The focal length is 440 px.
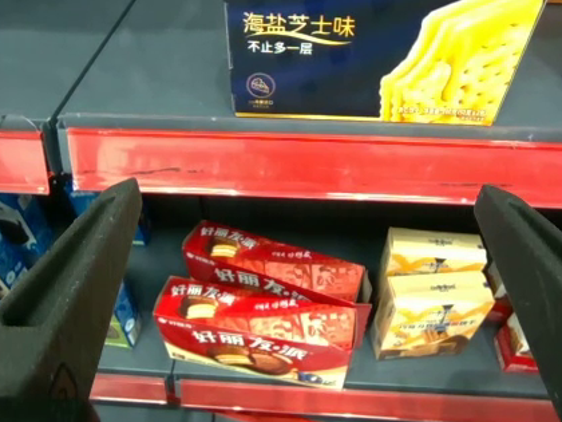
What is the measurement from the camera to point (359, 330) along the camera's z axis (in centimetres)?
55.2

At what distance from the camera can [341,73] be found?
0.812ft

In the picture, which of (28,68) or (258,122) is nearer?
(258,122)

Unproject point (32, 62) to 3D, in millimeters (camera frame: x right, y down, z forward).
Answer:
(-189, -113, 328)

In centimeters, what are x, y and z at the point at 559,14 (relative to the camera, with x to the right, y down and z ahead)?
(24.1, -17.0, 37.2)

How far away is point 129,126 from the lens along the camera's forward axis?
0.280 metres

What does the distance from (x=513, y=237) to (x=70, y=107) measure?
27.7 centimetres

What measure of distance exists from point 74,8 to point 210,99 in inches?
8.20

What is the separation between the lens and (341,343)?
0.519 m

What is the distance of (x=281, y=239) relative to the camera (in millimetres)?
702

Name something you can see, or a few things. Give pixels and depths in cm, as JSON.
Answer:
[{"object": "dark cracker box", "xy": [382, 42], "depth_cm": 23.3}]

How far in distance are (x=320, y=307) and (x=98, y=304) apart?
1.487 feet

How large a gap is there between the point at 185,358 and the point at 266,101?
432 mm

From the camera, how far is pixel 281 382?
572 millimetres

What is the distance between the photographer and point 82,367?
0.084 m

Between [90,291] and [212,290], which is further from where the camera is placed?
[212,290]

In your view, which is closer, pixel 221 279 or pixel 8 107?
pixel 8 107

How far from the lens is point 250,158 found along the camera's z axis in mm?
275
